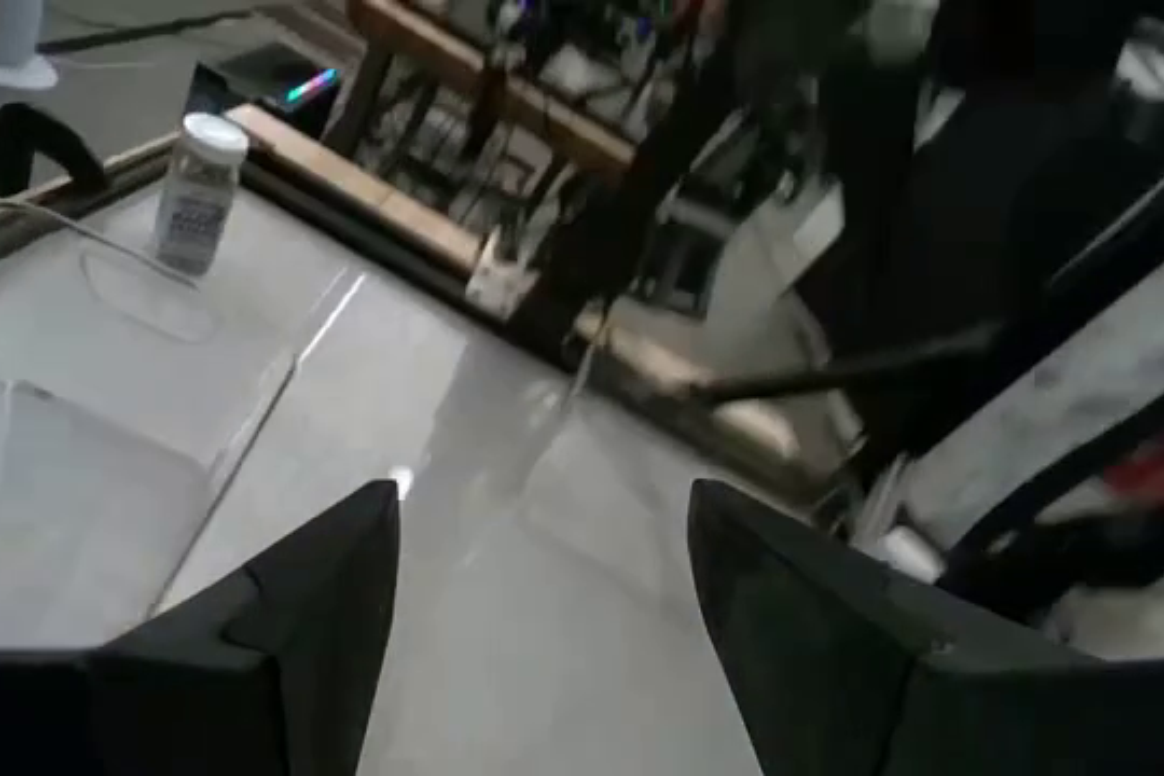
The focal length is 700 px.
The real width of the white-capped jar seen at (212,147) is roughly 4.9 cm.
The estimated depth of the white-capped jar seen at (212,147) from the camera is 47.5 cm.
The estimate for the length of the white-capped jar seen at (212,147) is 11.7 cm.
